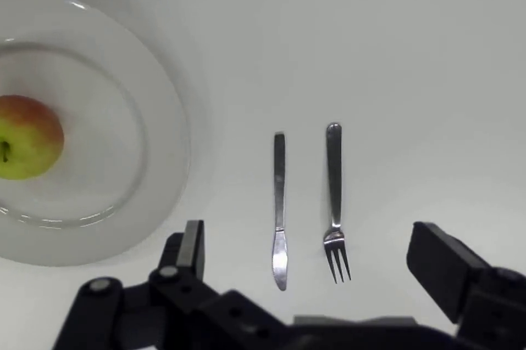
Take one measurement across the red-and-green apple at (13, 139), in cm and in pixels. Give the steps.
Physical span ≈ 6.5 cm
Opposite edges: (13, 95), (13, 179)
Span in pixels = 179 - 95 = 84 px
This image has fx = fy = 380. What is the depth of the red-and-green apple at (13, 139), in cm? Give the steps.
Depth = focal length · physical span / span in pixels = 380 · 6.5 / 84 = 29.4 cm
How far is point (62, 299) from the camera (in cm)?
43.3
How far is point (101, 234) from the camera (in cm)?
38.5
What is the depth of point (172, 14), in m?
0.319
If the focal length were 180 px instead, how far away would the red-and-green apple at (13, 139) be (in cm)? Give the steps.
Depth = focal length · physical span / span in pixels = 180 · 6.5 / 84 = 13.9 cm
